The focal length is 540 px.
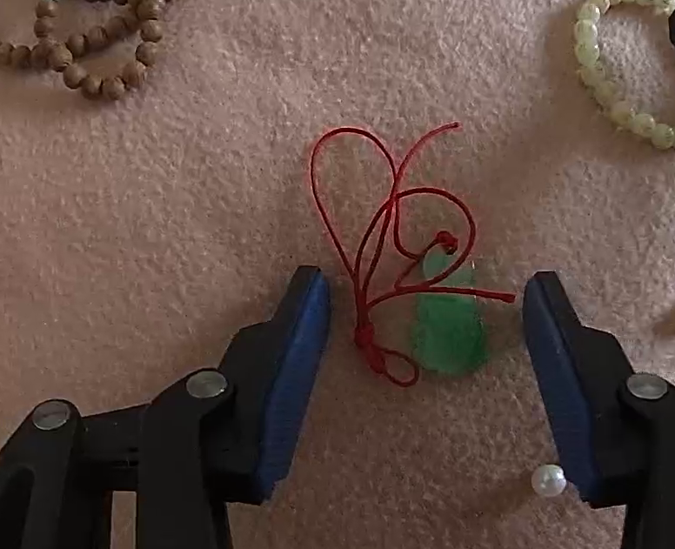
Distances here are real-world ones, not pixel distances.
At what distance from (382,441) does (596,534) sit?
0.204 ft

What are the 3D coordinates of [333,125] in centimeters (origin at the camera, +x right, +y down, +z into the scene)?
(-0.1, -3.8, 13.3)

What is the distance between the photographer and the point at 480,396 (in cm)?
12.3

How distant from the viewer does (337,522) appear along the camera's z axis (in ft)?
0.384

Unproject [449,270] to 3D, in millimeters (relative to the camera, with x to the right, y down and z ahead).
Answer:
(27, -1, 128)

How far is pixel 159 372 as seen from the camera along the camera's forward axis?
12.1 cm

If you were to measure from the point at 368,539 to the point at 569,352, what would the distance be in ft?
0.218

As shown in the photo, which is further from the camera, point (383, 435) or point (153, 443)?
point (383, 435)

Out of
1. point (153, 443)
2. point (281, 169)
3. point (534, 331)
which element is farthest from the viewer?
point (281, 169)

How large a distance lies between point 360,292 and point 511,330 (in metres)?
0.038

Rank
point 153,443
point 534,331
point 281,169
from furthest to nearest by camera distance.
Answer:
point 281,169
point 534,331
point 153,443

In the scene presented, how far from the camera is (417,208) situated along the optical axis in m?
0.130

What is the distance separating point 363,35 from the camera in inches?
5.43

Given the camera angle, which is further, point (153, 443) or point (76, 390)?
point (76, 390)

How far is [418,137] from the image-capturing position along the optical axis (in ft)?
0.436

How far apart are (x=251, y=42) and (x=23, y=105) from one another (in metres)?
0.070

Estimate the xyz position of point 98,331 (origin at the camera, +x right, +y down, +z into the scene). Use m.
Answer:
(-0.058, 0.016, 0.122)

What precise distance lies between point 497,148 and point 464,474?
3.31 inches

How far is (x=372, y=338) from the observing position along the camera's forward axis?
12.4 centimetres

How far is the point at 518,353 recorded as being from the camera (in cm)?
12.5

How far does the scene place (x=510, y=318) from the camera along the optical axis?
126mm

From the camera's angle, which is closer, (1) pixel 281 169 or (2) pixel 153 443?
(2) pixel 153 443

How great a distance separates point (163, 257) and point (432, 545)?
3.67 inches
